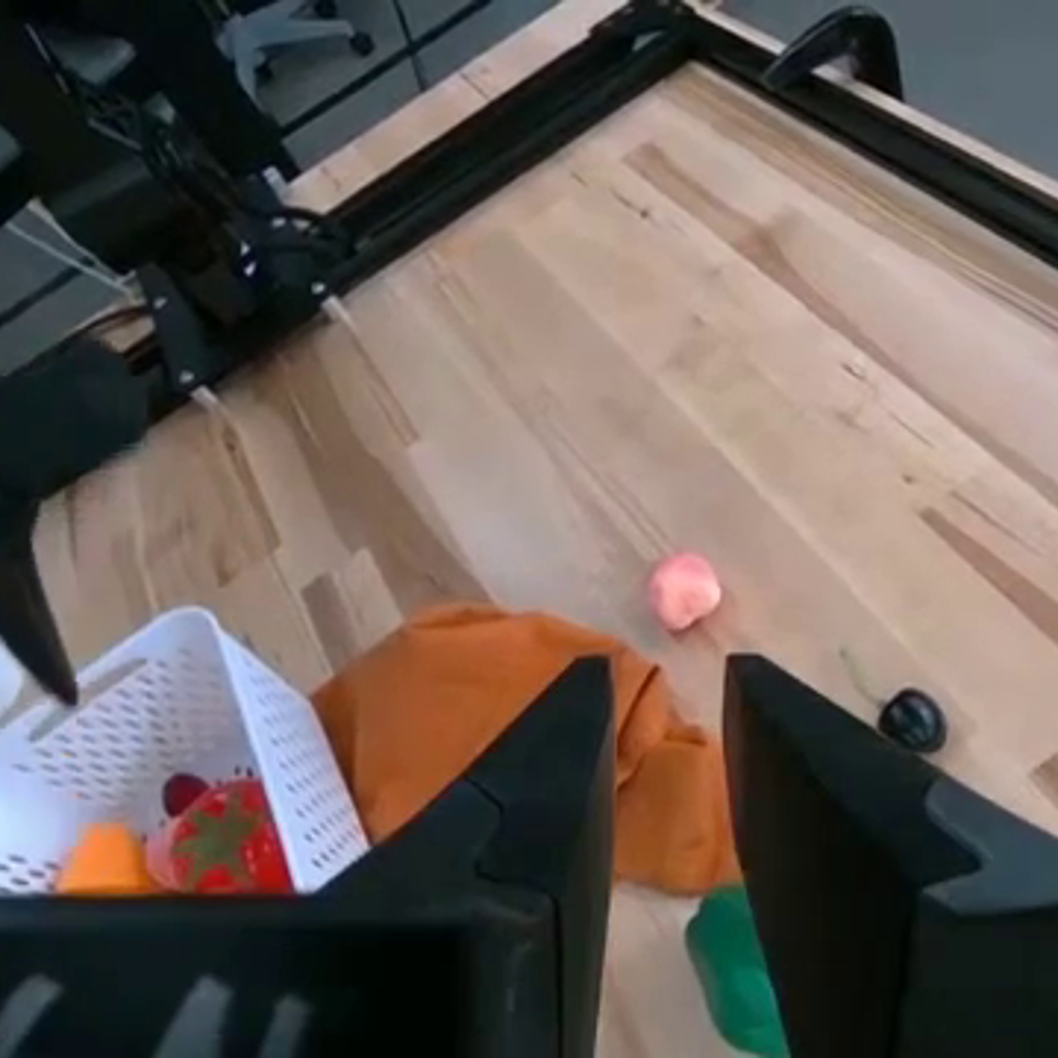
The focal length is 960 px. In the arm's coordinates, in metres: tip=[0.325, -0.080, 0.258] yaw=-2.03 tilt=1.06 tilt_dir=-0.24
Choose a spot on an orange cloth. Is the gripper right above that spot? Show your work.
Orange cloth: pixel (415, 706)
Where the gripper would land: below the image
Offset right in the image ≈ -0.180 m
Offset up in the image ≈ 0.142 m
Image right, in the arm's axes = (cos(yaw), sin(yaw)) = (cos(-2.03), sin(-2.03)) = (-0.443, -0.896)
Image up, in the arm's axes = (-sin(yaw), cos(yaw)) = (0.896, -0.443)
Move = offset right · image right + offset up · image up = -0.180 · (-0.443, -0.896) + 0.142 · (0.896, -0.443) = (0.207, 0.098) m
Goal = tip + move = (0.325, -0.080) + (0.207, 0.098) = (0.532, 0.018) m
Distance to move = √(0.207² + 0.098²) = 0.229 m
Lined up (within 0.02 m)? 0.229 ≥ 0.02, so no
